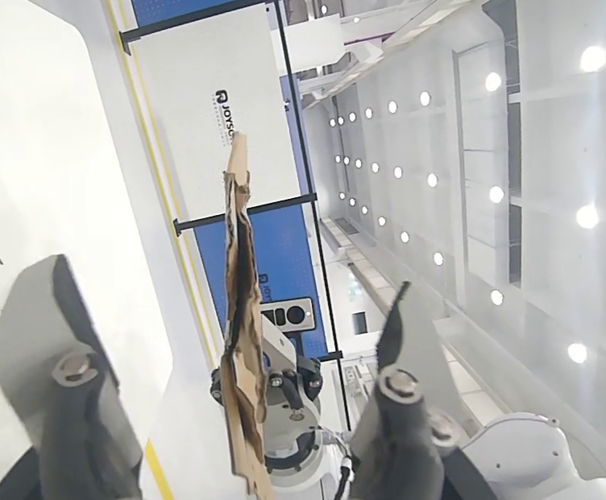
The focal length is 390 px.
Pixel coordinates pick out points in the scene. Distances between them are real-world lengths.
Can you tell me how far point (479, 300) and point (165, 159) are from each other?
5.344 m

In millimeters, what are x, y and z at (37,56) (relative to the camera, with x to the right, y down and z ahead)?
(-305, -227, 415)

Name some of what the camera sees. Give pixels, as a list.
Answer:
- carton [235, 229]

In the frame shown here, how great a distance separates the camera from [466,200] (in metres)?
6.301

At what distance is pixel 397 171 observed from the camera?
7.746 m

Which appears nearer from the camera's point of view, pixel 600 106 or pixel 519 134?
pixel 600 106

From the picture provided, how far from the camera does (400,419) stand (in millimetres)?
83

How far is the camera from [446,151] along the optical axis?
6535 mm

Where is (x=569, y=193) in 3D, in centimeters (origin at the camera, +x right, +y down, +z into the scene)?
(301.6, -63.4, 478.8)

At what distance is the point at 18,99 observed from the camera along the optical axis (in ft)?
1.193

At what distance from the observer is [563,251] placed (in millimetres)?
4921

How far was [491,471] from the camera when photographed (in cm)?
53.0

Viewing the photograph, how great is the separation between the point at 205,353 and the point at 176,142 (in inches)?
71.45

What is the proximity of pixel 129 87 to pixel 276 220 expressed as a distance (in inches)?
57.95

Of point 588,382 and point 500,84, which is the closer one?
point 588,382

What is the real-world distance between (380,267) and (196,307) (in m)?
5.390

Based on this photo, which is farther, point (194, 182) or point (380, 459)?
point (194, 182)

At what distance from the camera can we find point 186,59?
109.36 inches
